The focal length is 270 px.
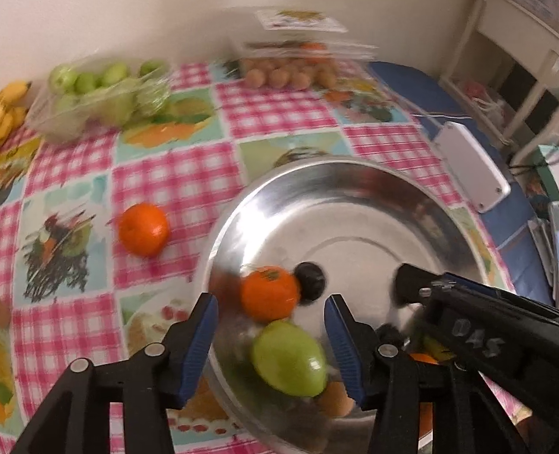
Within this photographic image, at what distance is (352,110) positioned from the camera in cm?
29.8

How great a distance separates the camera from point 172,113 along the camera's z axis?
266mm

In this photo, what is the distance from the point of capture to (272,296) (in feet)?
0.505

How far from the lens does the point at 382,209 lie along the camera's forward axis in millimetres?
228

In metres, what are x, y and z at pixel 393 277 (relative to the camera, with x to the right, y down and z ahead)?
(0.094, 0.041, 0.203)

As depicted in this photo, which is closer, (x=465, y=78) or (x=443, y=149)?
(x=443, y=149)

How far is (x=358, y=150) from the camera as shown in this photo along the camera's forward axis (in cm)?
26.6

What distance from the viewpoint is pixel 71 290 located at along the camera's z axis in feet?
0.524

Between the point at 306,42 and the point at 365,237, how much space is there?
8.42 inches

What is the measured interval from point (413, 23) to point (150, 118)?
1.632ft

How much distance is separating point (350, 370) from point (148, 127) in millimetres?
287

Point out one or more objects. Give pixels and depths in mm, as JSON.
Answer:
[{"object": "steel bowl", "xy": [355, 201], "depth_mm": 228}, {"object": "loose tangerine", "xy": [143, 228], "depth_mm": 161}]

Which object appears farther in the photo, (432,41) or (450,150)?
(432,41)

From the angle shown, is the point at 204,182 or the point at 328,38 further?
the point at 328,38

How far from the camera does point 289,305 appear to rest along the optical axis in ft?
0.516

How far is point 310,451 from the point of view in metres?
0.110

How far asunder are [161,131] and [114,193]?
0.084 meters

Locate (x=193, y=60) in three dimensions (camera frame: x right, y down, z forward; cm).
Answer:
(-12.7, -25.3, 32.7)
